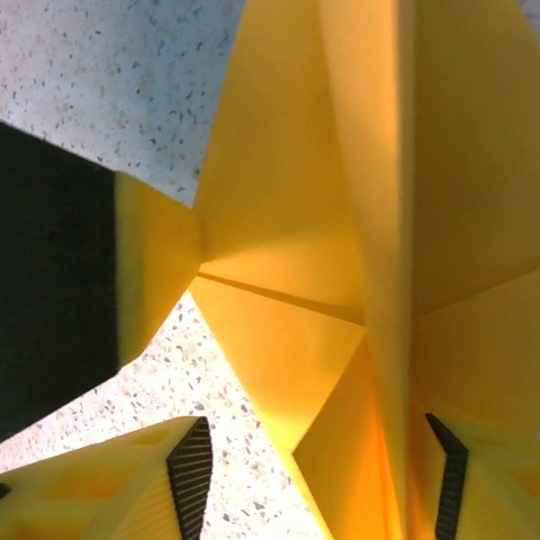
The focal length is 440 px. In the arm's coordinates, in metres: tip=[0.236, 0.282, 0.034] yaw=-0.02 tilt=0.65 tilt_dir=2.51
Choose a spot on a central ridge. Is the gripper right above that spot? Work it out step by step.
Central ridge: at (393, 225)
Spot straight below the gripper: (330, 427)
Offset right in the picture ~ 0.009 m
Offset up in the picture ~ 0.044 m
Picture right, in the arm's axes = (cos(yaw), sin(yaw)) = (cos(-0.02), sin(-0.02)) = (1.000, -0.020)
Picture up, in the arm's axes = (-sin(yaw), cos(yaw)) = (0.020, 1.000)
Move = offset right * picture right + offset up * picture up = 0.009 * (1.000, -0.020) + 0.044 * (0.020, 1.000) = (0.010, 0.044) m
New position = tip + move = (0.236, 0.282) + (0.010, 0.044) = (0.246, 0.326) m
Length of the move = sqrt(0.010**2 + 0.044**2) = 0.045 m
Lined up (within 0.02 m)? 0.045 >= 0.02, so no
